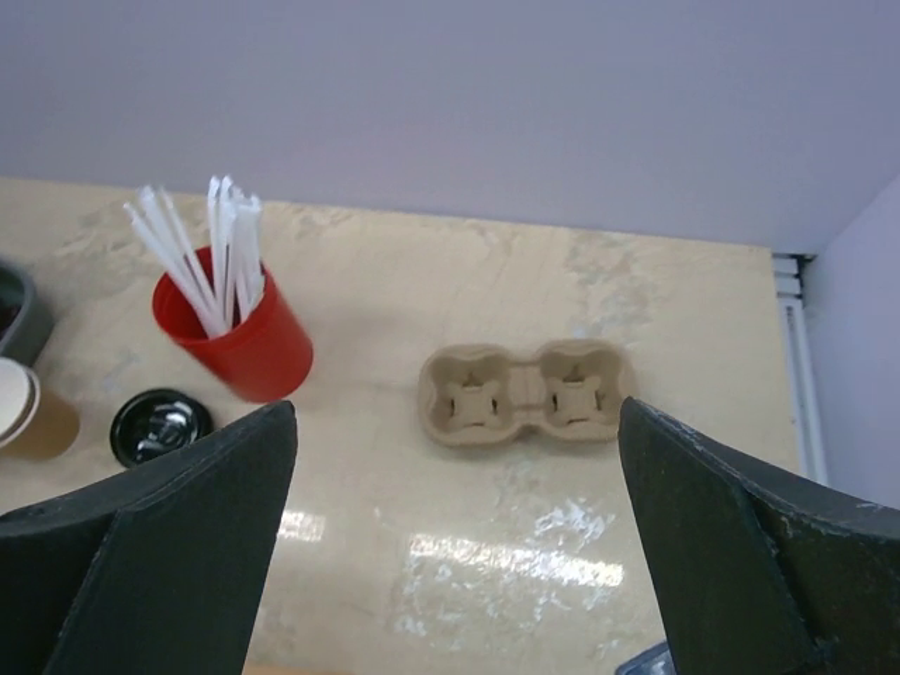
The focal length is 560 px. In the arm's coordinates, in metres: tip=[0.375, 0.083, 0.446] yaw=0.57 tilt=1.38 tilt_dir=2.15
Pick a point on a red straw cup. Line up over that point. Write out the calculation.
Red straw cup: pixel (263, 359)
Going straight down, the gripper lands at: (480, 581)
Offset right in the image ≈ -0.206 m
Offset up in the image ≈ 0.192 m
Image right, in the arm's axes = (cos(yaw), sin(yaw)) = (cos(0.57), sin(0.57)) = (0.842, 0.540)
Image up, in the arm's axes = (-sin(yaw), cos(yaw)) = (-0.540, 0.842)
Move = offset right · image right + offset up · image up = -0.206 · (0.842, 0.540) + 0.192 · (-0.540, 0.842) = (-0.277, 0.050) m
Target = tip + move = (0.375, 0.083) + (-0.277, 0.050) = (0.098, 0.133) m
Length of the move = √((-0.277)² + 0.050²) = 0.281 m
Lined up already (within 0.02 m)? 0.281 ≥ 0.02, so no
